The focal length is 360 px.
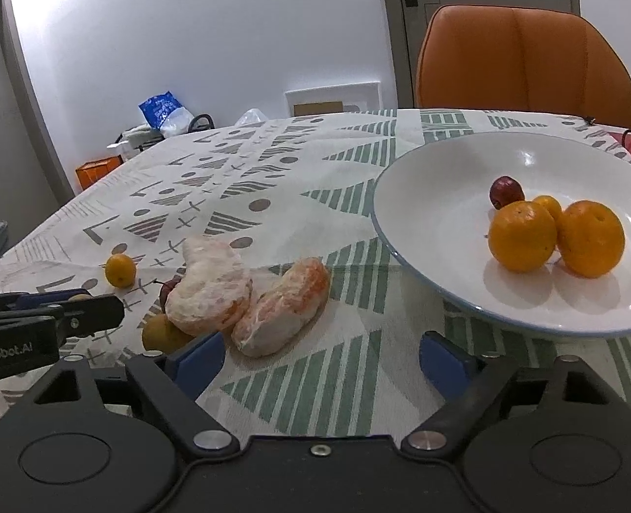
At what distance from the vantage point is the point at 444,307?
0.178 meters

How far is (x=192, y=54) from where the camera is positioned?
164.0 cm

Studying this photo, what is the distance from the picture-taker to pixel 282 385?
0.523ft

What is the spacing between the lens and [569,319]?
14.2cm

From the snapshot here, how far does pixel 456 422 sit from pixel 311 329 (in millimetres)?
126

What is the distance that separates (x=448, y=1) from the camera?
118.8 cm

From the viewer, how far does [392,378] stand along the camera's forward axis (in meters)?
0.152

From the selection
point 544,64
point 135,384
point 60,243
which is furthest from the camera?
point 544,64

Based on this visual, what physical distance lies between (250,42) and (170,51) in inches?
19.37

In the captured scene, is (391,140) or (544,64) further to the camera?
(544,64)

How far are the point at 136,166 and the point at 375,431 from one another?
50.8 cm

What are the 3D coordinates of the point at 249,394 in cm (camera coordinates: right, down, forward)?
(-3.0, 6.3, 15.8)

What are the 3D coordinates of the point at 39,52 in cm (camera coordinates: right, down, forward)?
(-199.5, -144.4, 175.0)

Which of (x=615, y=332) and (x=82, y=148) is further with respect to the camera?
(x=82, y=148)

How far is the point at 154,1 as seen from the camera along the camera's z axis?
4.839ft

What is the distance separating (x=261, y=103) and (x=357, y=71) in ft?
1.690

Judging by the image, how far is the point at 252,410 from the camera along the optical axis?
0.495 ft

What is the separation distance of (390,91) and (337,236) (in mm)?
1510

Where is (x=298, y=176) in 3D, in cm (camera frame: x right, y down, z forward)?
(-1.5, -7.2, 32.3)

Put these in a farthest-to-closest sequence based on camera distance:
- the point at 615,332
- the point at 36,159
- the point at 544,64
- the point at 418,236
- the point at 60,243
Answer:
the point at 36,159, the point at 544,64, the point at 60,243, the point at 418,236, the point at 615,332

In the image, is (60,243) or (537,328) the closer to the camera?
(537,328)

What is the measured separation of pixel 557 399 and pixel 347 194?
0.239 metres

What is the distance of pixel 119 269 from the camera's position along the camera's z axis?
0.777ft
